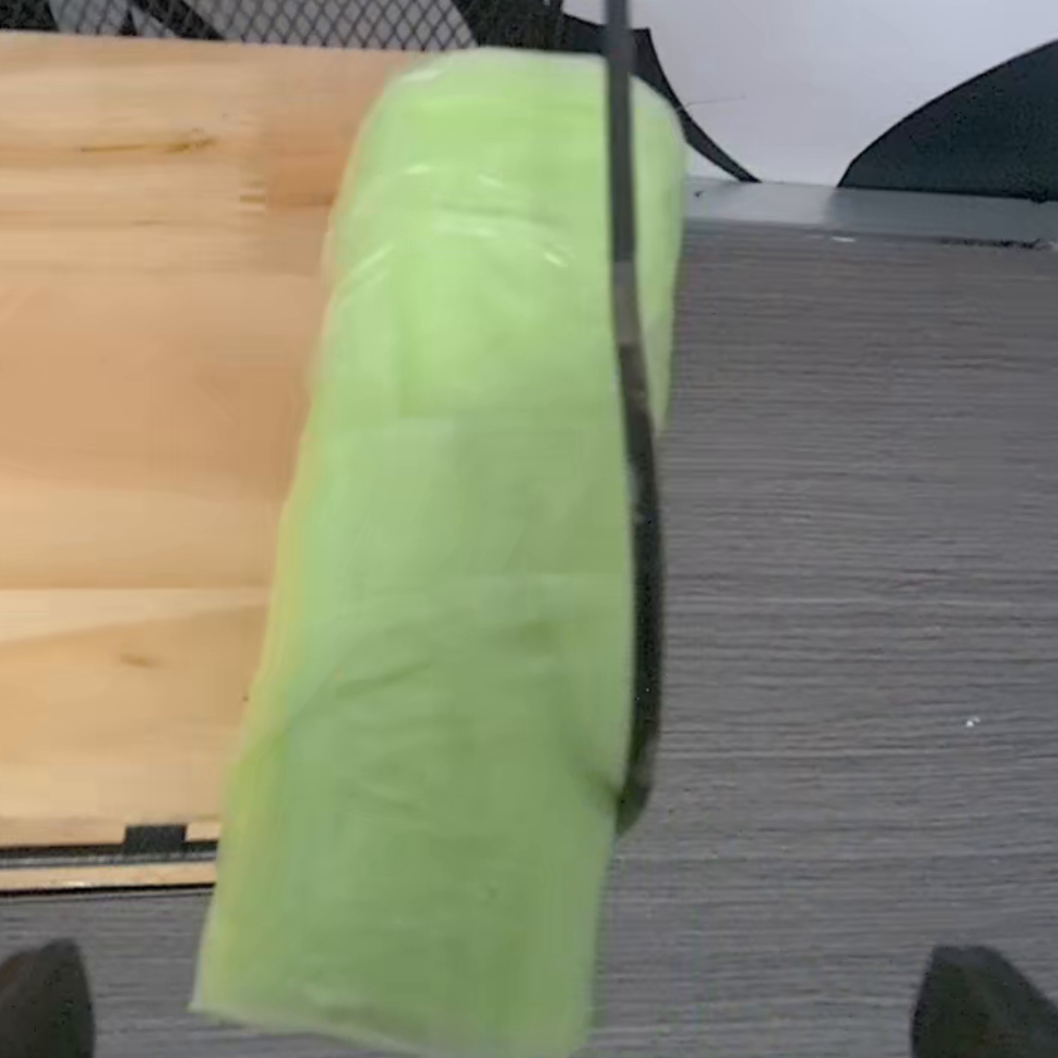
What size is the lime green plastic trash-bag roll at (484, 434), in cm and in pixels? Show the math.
Real size ≈ 13.5 cm
Edge pixels: (385, 1045), (547, 55)
Size in pixels = √((547 - 385)² + (1045 - 55)²) = 1003 px
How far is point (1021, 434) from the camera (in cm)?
39.7
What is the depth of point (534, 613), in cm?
12.8
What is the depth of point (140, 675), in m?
0.16
